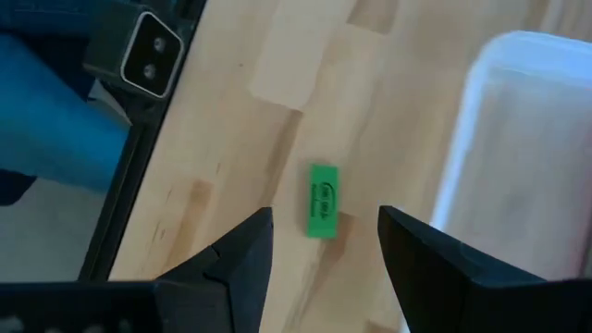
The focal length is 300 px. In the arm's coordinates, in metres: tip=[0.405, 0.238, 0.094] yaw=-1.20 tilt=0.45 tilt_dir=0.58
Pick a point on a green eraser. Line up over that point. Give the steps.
Green eraser: pixel (324, 209)
Going straight down, the gripper lands at: (329, 207)
Offset right in the picture ≈ -0.004 m
Offset up in the picture ≈ -0.002 m
Picture right, in the arm's axes = (cos(yaw), sin(yaw)) = (cos(-1.20), sin(-1.20)) = (0.362, -0.932)
Picture up, in the arm's axes = (-sin(yaw), cos(yaw)) = (0.932, 0.362)
Move = offset right × picture right + offset up × picture up = -0.004 × (0.362, -0.932) + (-0.002) × (0.932, 0.362) = (-0.003, 0.003) m
Target = tip + move = (0.405, 0.238) + (-0.003, 0.003) = (0.402, 0.241) m
Length of the move = √((-0.003)² + 0.003²) = 0.004 m
Lined up already (within 0.02 m)? 0.004 < 0.02, so yes
